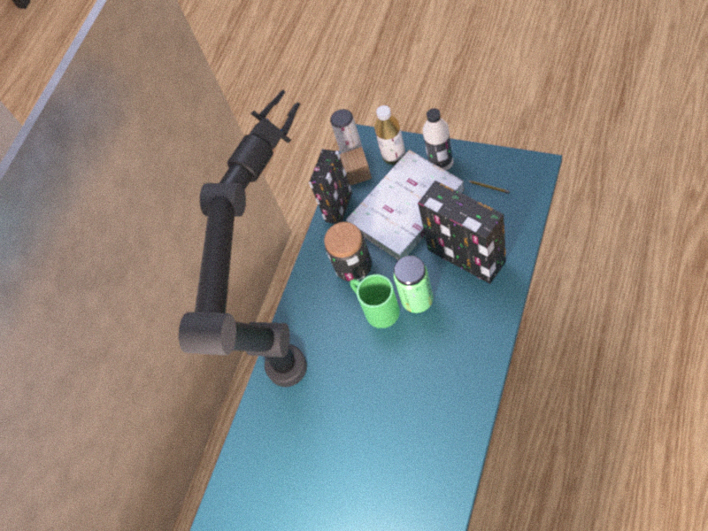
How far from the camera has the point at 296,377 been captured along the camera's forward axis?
168.0 centimetres

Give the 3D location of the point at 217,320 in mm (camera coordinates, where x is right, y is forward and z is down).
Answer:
(-212, 1273, 86)

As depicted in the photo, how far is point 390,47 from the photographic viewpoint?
2.987m

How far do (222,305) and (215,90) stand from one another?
2.890ft

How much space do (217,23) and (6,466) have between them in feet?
6.929

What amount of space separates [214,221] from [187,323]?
0.914 feet

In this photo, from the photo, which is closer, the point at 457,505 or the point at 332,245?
the point at 457,505

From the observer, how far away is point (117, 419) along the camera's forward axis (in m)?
1.916

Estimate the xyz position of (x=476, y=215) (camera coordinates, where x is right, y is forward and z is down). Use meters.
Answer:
(0.237, 1.588, -0.097)

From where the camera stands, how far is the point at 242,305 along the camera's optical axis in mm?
2440

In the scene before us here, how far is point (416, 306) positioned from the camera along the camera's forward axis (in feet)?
5.572

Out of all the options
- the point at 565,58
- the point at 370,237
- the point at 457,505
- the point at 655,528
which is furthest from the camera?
the point at 565,58

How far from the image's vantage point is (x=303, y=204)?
273.0 cm

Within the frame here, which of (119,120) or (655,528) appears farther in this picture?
(655,528)

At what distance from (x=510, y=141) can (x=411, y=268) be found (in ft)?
3.994

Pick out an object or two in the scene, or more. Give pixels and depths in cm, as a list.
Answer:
- jar (413, 284): 161.8 cm
- box (331, 186): 176.2 cm

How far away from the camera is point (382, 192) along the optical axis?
184.8 centimetres

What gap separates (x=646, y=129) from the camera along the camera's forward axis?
103.23 inches
